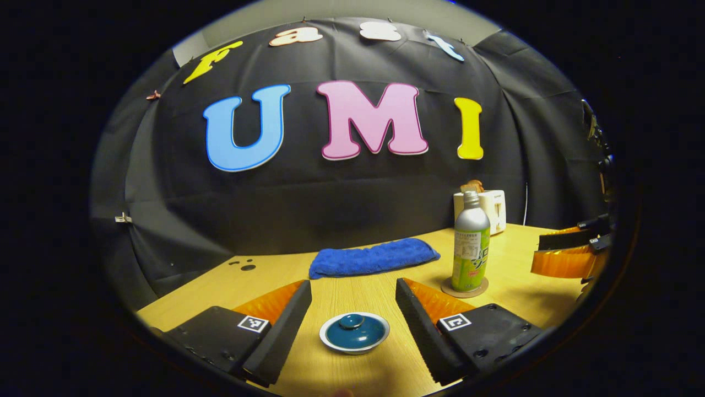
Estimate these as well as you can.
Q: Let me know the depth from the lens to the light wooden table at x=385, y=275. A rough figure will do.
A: Its depth is about 39 centimeters.
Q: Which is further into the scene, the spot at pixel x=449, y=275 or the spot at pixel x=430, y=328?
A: The spot at pixel x=449, y=275 is further away.
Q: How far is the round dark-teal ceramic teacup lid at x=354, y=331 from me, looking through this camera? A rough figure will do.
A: Roughly 14 centimeters from the viewpoint.
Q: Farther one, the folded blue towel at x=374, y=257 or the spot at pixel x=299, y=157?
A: The spot at pixel x=299, y=157 is more distant.
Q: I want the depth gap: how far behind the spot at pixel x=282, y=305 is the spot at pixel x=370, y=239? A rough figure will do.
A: It's 55 centimeters deeper.
